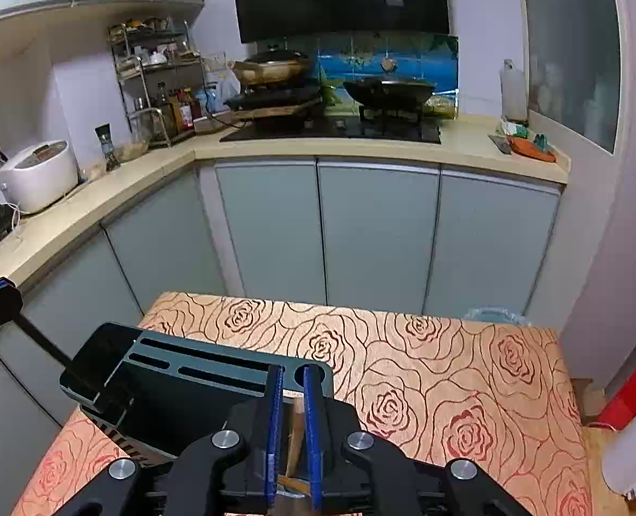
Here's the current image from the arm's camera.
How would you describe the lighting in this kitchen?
The kitchen is evenly and fairly brightly lit, without harsh shadows.
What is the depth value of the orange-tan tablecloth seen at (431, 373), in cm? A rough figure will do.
37 centimeters
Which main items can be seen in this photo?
The photo shows a robot gripper, a dark slotted holder, a rose-patterned tablecloth, cabinets, a stove with cookware, a spice rack and a white countertop appliance.
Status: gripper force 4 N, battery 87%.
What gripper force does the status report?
4 N
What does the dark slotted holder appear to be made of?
It appears to be made of plastic.
